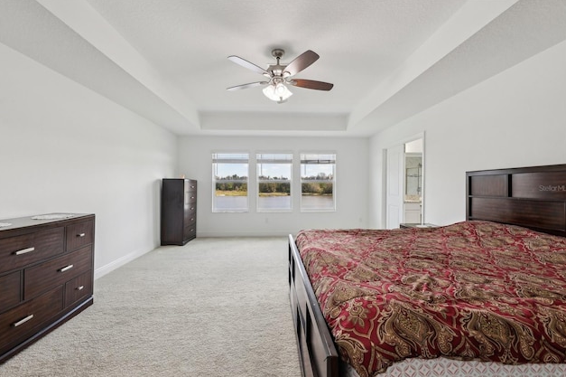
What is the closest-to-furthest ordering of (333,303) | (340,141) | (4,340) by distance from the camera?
1. (333,303)
2. (4,340)
3. (340,141)

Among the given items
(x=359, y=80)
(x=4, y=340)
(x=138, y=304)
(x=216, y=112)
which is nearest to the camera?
(x=4, y=340)

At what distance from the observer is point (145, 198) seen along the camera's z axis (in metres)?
4.97

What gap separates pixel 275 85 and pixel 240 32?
0.62 m

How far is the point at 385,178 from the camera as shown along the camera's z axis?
19.8 ft

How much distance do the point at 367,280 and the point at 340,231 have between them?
1.47 m

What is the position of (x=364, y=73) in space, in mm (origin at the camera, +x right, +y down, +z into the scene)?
(1099, -1551, 3717)

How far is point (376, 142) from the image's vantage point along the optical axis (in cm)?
630

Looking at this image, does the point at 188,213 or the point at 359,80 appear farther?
the point at 188,213

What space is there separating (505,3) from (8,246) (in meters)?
3.83

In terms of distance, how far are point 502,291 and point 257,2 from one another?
2.56 m

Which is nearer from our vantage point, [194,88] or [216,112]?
[194,88]

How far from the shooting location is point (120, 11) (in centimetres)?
236

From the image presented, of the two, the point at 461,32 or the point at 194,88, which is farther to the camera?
the point at 194,88

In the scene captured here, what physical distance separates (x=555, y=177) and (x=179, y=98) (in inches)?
184

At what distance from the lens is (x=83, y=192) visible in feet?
11.0

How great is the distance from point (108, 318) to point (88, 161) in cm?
196

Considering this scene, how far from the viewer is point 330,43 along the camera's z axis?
9.66 feet

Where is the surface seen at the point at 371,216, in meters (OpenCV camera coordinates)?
(2.14, 0.68, 6.67)

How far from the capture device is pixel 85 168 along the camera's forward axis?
3375 mm

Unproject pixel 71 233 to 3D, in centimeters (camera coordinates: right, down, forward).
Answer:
(-198, 42, 257)

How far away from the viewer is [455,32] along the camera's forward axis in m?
2.36

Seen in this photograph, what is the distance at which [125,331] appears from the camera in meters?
2.32
